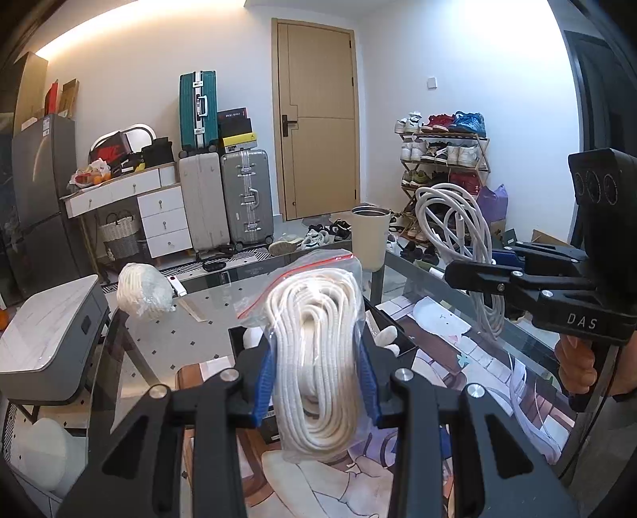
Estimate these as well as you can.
[INFO] front-most of the point at column 240, row 225, the printed mat at column 458, row 359: The printed mat at column 458, row 359.
[INFO] the point at column 156, row 195 depth from viewpoint: 1381mm.
[INFO] range to the point at column 338, row 373: 102mm.
[INFO] proximity winner the point at column 241, row 465 vs the point at column 202, row 350: The point at column 241, row 465.
